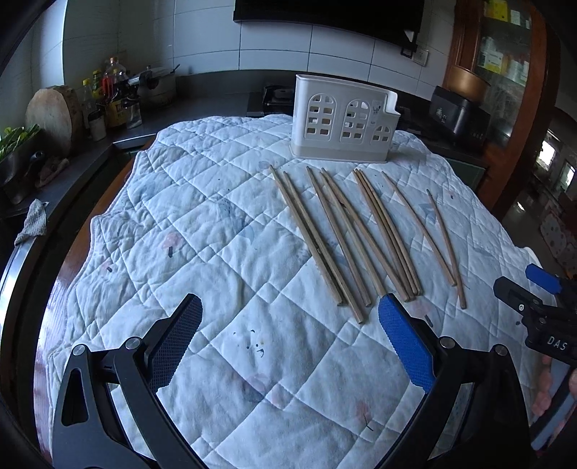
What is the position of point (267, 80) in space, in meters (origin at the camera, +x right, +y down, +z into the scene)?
(-0.110, -0.719, 0.868)

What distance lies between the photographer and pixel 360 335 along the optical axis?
168mm

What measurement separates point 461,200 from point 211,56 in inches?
43.83

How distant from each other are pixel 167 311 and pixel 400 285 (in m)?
0.223

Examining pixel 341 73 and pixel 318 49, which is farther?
pixel 341 73

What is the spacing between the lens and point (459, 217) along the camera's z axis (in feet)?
0.998

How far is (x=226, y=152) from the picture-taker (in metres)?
0.370

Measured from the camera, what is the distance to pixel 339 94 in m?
0.292

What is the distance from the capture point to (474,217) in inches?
12.39

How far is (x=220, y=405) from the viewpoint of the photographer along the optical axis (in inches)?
4.67

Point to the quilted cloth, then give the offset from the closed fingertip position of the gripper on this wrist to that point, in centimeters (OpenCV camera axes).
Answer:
[202,231], offset (-9.9, -3.7, 10.6)

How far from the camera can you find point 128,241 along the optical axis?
0.700 ft

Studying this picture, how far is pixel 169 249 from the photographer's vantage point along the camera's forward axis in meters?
0.214

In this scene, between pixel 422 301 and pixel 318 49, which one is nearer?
pixel 422 301

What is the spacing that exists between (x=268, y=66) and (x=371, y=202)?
37.42 inches

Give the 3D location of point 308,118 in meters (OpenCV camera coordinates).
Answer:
(0.028, -0.183, 0.324)

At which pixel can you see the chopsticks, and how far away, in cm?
[340, 240], 24.0 cm

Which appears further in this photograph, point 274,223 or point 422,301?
point 274,223

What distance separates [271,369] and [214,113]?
730 mm
